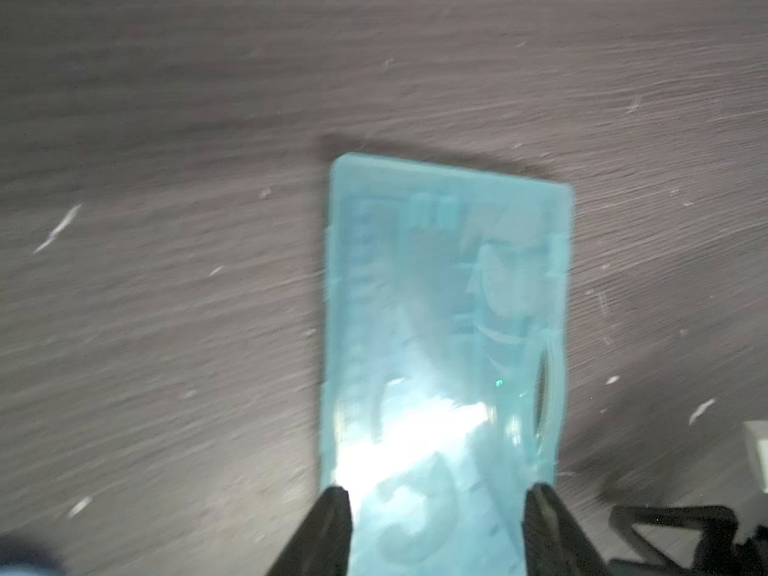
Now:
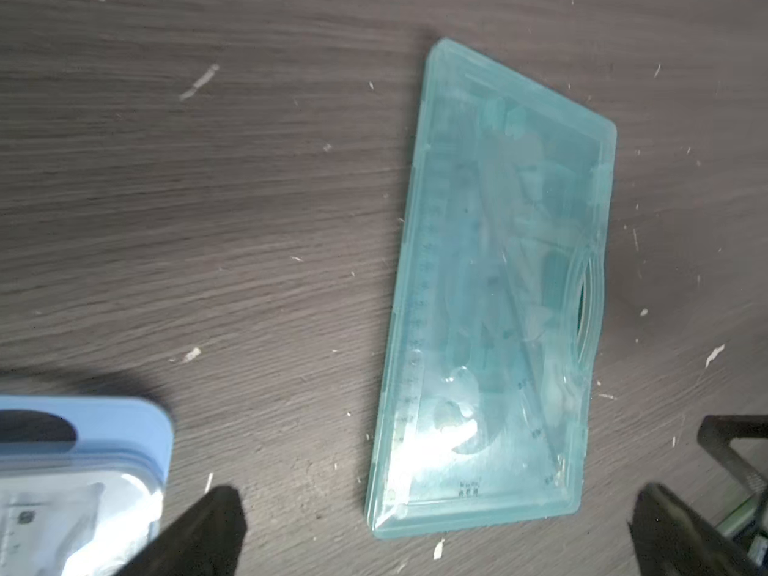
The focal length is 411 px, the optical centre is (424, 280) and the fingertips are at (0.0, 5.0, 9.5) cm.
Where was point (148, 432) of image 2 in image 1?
out of view
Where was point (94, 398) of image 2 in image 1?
out of view
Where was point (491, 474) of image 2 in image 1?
out of view
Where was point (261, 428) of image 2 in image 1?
[166, 563]
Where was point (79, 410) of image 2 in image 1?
out of view
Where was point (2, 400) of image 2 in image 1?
out of view
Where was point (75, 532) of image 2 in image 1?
out of view
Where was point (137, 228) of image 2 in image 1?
[3, 393]
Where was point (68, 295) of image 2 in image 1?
out of view
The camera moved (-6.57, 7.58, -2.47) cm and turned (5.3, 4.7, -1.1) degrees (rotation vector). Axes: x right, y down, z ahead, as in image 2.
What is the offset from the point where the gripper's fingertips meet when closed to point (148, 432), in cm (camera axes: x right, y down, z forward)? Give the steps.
Match in image 1: out of view, so can't triangulate
Depth ≈ 16.8 cm
Right of the camera ≈ -11.3 cm
Down from the camera ≈ 5.8 cm
From the fingertips = (right, down, depth) − fingertips = (-11.3, 5.8, 16.8) − (0.0, 5.0, 9.5) = (-11.3, 0.8, 7.3) cm
Is that point where the fingertips would close? no
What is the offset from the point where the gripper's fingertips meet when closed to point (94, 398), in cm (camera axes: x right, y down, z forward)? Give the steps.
Match in image 1: out of view, so can't triangulate
Depth ≈ 16.0 cm
Right of the camera ≈ -12.9 cm
Down from the camera ≈ 4.3 cm
From the fingertips = (right, down, depth) − fingertips = (-12.9, 4.3, 16.0) − (0.0, 5.0, 9.5) = (-12.9, -0.7, 6.5) cm
Is that point where the fingertips would close? no
